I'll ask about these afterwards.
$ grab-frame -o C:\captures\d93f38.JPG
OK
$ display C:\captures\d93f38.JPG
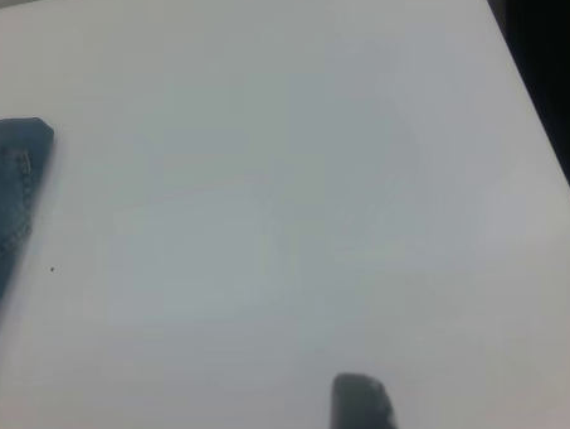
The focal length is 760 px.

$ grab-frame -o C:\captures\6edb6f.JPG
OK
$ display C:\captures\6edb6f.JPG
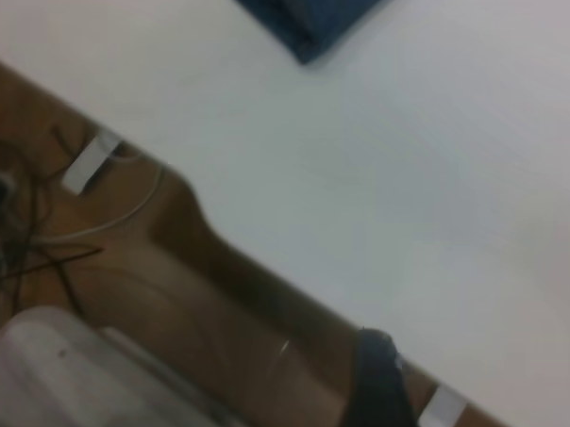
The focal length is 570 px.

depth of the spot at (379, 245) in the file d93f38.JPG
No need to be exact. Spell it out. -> Fifty centimetres.
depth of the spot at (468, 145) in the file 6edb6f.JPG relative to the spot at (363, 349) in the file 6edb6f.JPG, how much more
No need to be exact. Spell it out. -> Thirty centimetres.
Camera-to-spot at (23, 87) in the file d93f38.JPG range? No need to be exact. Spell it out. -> Sixty-five centimetres.
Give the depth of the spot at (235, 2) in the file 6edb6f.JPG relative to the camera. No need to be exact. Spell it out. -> Forty-seven centimetres.
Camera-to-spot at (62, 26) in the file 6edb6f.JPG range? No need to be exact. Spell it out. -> Forty-nine centimetres.
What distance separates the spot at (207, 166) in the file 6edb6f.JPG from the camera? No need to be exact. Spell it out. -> Forty-three centimetres.
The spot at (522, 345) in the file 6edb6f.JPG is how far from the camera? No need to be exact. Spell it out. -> Thirty-seven centimetres.
